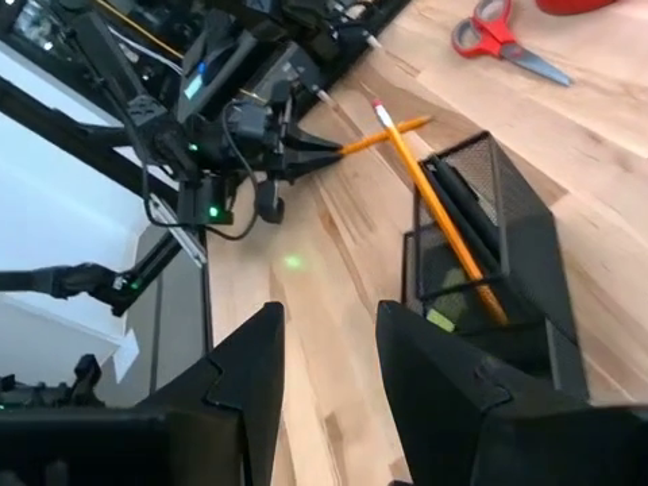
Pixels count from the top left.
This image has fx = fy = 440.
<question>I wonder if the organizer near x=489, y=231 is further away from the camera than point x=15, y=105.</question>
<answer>nope</answer>
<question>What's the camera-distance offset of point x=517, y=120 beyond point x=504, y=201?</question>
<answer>6.0 inches</answer>
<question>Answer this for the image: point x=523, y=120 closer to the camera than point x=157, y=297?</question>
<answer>yep</answer>
